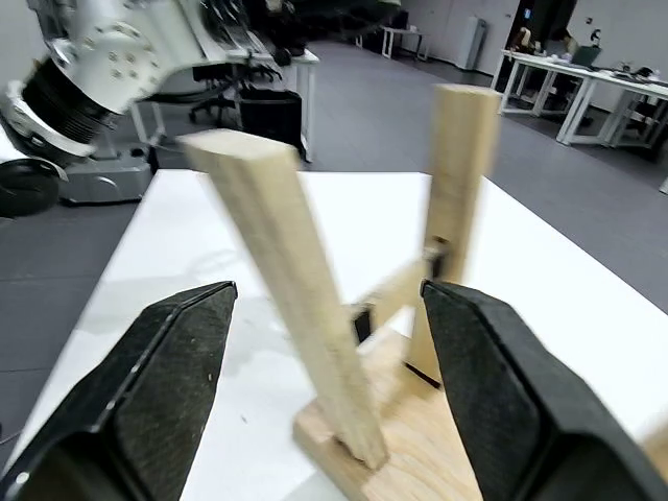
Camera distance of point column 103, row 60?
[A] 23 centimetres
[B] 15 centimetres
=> A
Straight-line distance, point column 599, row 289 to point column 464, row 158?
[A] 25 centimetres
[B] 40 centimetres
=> B
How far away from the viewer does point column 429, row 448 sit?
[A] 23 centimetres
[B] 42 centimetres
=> A
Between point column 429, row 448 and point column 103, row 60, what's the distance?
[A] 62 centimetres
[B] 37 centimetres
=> B
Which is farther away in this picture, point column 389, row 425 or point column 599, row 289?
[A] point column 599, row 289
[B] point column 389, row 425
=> A
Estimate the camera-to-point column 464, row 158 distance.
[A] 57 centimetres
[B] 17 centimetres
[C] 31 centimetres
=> B
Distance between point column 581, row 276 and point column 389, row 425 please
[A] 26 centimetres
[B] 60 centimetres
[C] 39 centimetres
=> C
